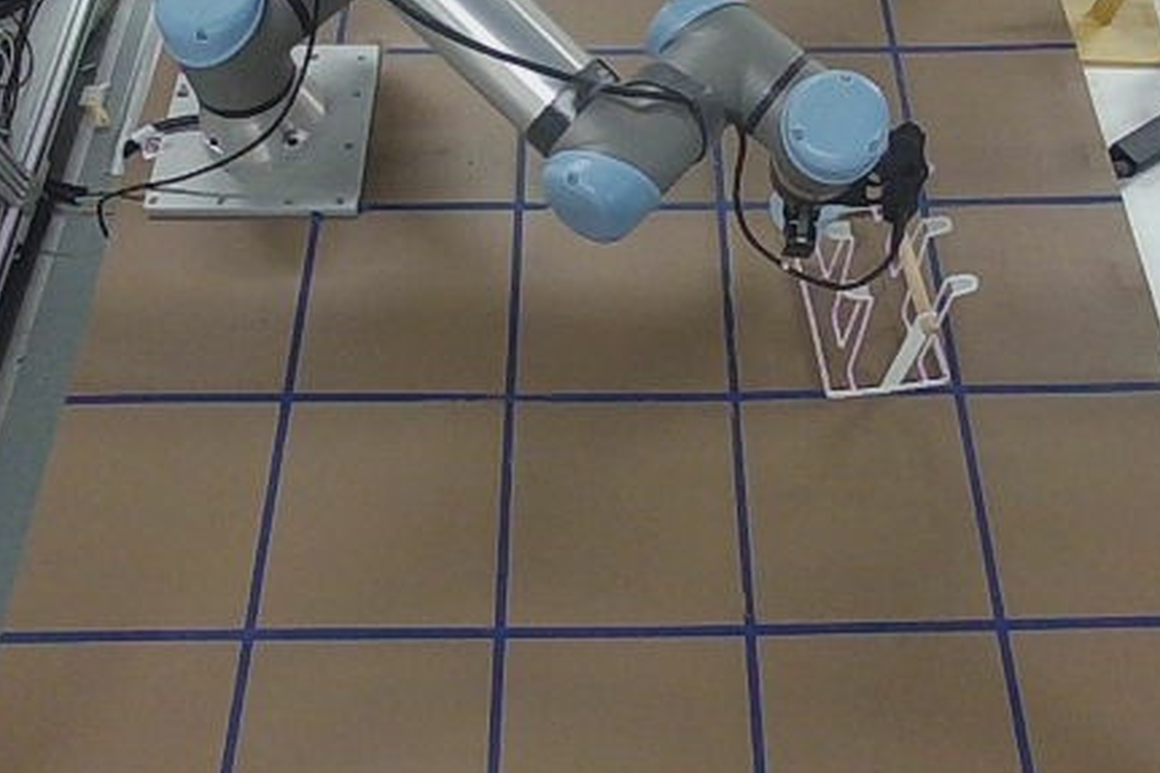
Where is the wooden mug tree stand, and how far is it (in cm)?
(1123, 12), 139.5 cm
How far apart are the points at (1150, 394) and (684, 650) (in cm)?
56.5
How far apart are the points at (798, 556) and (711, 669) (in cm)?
13.7
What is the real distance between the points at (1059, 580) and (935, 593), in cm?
12.3
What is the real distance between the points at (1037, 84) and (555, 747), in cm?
96.0
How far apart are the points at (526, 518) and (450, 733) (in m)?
0.205
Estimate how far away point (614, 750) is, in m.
0.897
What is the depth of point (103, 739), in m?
0.902
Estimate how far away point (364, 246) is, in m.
1.156
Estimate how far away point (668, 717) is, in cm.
90.9
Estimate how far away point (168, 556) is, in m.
0.981
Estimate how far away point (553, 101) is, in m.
0.680
